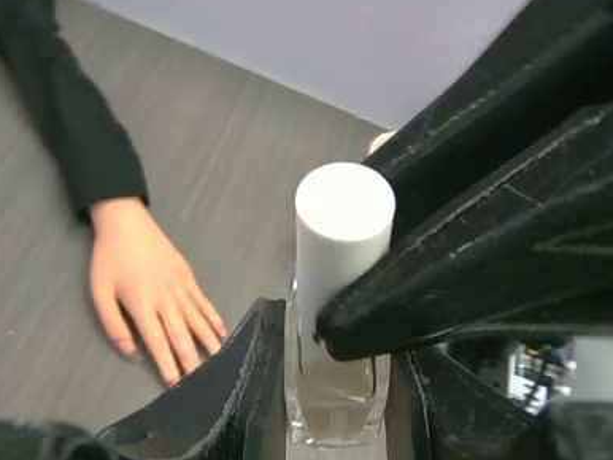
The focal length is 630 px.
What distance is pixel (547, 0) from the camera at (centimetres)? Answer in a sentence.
The camera is separated from pixel (547, 0) by 9.7 centimetres.
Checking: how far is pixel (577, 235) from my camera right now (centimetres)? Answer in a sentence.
The range from the camera to pixel (577, 235) is 8.7 centimetres.
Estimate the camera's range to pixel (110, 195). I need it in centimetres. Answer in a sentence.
The distance between the lens and pixel (110, 195) is 57.5 centimetres.
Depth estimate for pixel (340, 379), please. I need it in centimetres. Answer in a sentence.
The camera sees pixel (340, 379) at a depth of 12.4 centimetres.
